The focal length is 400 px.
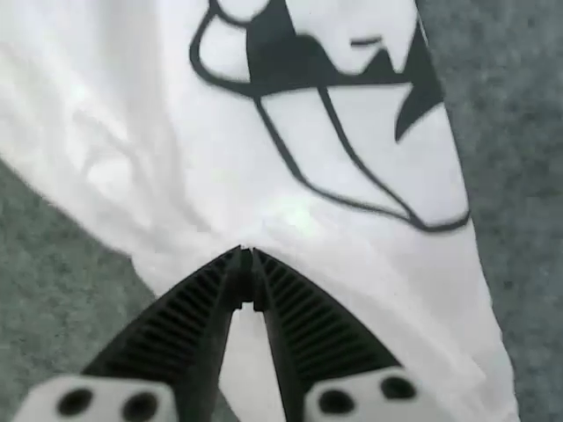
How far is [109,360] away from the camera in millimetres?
84

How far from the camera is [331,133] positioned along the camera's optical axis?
0.13 metres

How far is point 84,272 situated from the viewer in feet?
0.54

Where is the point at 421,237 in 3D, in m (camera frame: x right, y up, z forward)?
(0.053, -0.012, 0.147)

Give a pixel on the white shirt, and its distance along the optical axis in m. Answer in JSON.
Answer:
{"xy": [369, 264], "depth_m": 0.145}

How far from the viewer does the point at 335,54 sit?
127 mm

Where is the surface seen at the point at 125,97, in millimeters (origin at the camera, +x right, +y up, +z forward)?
(-47, 34, 125)

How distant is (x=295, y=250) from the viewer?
140mm

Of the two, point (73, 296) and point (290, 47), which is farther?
point (73, 296)

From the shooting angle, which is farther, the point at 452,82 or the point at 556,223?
the point at 556,223

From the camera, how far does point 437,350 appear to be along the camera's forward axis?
15.6 cm

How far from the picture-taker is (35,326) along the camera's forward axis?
0.18 meters

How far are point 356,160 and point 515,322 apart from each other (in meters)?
0.11

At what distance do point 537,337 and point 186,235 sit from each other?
0.16m

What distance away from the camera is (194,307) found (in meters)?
0.10

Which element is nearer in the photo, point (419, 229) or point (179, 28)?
point (179, 28)
